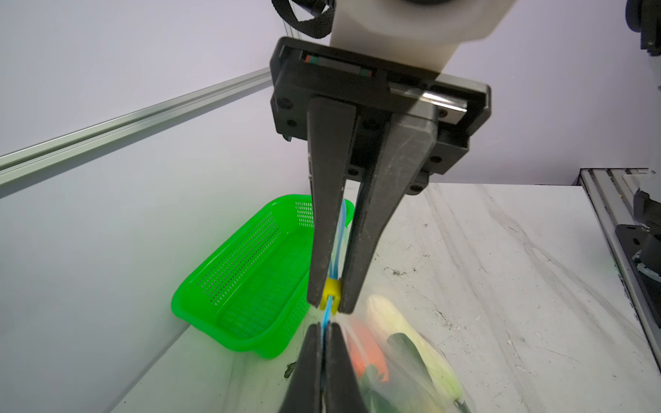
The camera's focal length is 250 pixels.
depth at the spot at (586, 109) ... 56 centimetres
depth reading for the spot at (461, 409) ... 32 centimetres
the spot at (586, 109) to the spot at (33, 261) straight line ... 107 centimetres
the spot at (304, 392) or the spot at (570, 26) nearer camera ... the spot at (304, 392)
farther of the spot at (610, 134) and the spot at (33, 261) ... the spot at (610, 134)
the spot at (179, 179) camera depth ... 52 centimetres
